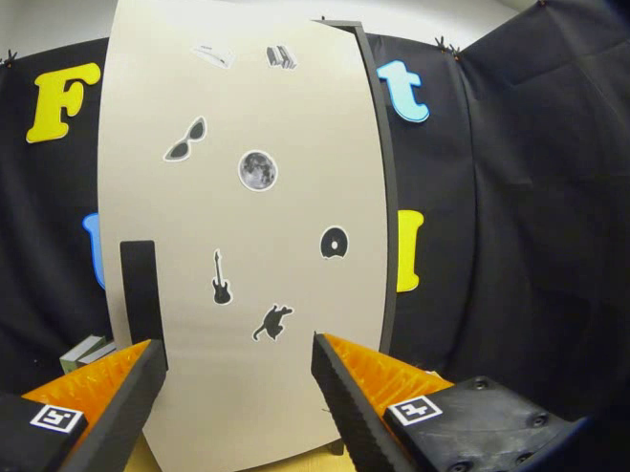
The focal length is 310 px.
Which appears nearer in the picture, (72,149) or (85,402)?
(85,402)

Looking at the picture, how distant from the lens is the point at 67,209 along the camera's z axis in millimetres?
629

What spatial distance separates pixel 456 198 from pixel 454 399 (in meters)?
0.903

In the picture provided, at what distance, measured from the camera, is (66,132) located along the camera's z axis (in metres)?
0.615

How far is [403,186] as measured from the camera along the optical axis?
84.3 centimetres

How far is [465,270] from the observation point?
90.2cm

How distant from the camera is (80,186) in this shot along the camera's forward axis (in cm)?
63.4

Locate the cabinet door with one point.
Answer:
(248, 237)

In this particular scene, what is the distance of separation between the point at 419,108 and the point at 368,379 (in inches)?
36.14

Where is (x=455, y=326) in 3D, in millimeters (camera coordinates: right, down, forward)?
(477, 337, 920)

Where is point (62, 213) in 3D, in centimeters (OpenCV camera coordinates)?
(-65.3, -5.6, 62.6)

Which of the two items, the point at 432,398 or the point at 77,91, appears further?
the point at 77,91

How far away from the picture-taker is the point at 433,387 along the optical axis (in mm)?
98

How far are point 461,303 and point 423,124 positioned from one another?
0.628m

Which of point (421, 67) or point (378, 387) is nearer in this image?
point (378, 387)

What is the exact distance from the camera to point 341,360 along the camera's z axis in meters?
0.128

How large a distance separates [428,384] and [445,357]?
3.346 ft

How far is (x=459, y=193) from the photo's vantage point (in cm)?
87.6
